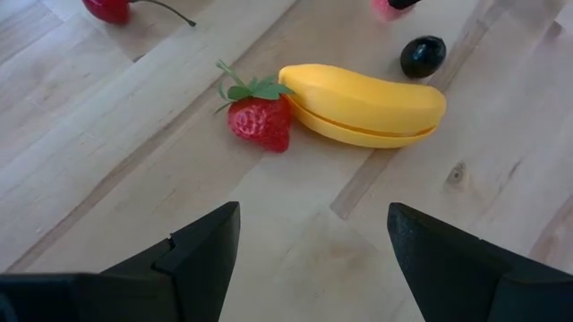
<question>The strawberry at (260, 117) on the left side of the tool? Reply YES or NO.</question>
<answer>YES</answer>
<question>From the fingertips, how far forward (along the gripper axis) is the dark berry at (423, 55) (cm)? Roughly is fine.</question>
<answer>Ignoring sideways offset, the dark berry at (423, 55) is ahead of the fingertips along the approach axis by 8 centimetres.</answer>
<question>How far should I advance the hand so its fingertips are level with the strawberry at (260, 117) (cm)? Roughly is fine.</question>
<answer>The forward distance from the fingertips along the tool axis to the strawberry at (260, 117) is 4 centimetres.</answer>
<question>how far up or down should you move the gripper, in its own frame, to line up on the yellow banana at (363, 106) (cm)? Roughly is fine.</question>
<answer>The up/down offset of the yellow banana at (363, 106) from the tool axis, in gripper coordinates, is 3 centimetres up.</answer>
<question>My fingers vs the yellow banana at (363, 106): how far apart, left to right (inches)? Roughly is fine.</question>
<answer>Centering the tool tip on the yellow banana at (363, 106) calls for a sideways translation of 1 inch to the right.</answer>
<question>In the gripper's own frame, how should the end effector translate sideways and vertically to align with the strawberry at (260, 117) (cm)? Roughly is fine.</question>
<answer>Aligning the claw with the strawberry at (260, 117) in the end effector's frame takes 2 centimetres left and 3 centimetres up.</answer>
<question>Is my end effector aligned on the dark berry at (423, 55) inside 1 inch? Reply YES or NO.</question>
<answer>NO</answer>
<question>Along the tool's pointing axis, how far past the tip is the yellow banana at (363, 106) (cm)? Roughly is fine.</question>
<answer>Along the gripper's pointing direction, the yellow banana at (363, 106) lies ahead of the fingertips by 4 centimetres.</answer>
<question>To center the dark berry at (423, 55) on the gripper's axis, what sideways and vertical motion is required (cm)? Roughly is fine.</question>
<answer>To line the gripper up with the dark berry at (423, 55) in its own frame, it should move 7 centimetres right and 6 centimetres up.</answer>
